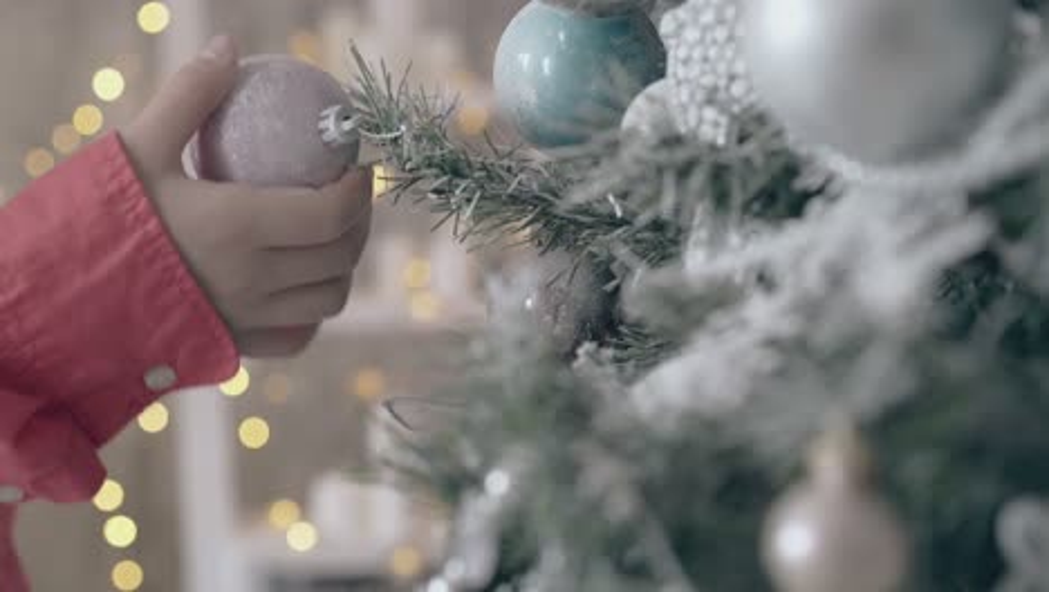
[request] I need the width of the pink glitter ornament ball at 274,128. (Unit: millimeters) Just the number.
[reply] 60
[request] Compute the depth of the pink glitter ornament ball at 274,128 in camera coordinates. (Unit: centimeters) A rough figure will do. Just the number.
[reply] 78
